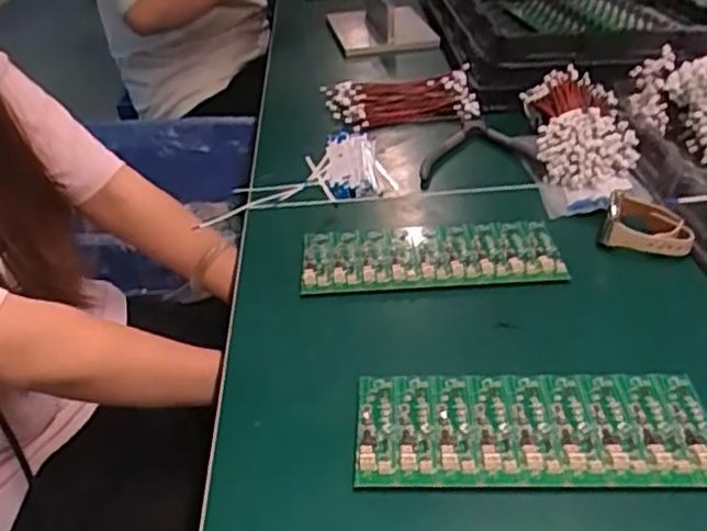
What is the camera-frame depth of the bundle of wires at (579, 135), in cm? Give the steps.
Opposite edges: (556, 70), (600, 187)
Real span across the view ≈ 11.8 cm
Span in the image = √((600 − 556)² + (187 − 70)²) = 125 px
Focal length ≈ 710 px
Distance = focal length × real span ÷ span in the image = 710 × 11.8 ÷ 125 = 67.0 cm
